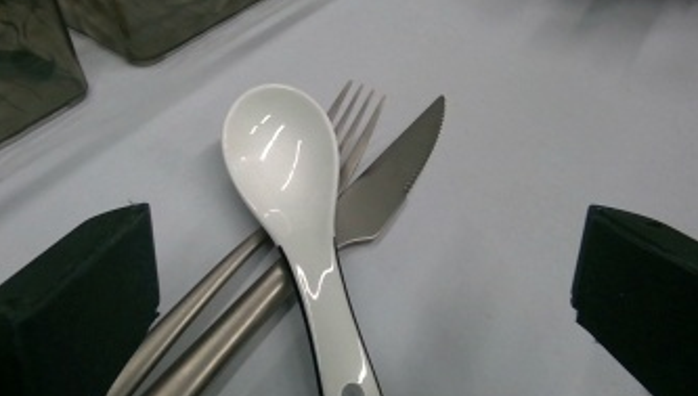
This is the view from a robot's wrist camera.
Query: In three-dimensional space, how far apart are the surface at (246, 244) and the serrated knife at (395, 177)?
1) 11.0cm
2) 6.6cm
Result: 2
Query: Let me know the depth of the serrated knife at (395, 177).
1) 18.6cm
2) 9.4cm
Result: 1
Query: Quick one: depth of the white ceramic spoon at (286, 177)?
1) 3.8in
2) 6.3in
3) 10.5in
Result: 2
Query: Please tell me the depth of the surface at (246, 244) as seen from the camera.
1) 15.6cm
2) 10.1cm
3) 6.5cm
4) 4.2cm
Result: 1
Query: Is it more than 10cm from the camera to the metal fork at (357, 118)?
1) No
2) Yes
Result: 2
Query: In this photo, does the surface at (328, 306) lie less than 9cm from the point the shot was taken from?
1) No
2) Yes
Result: 1
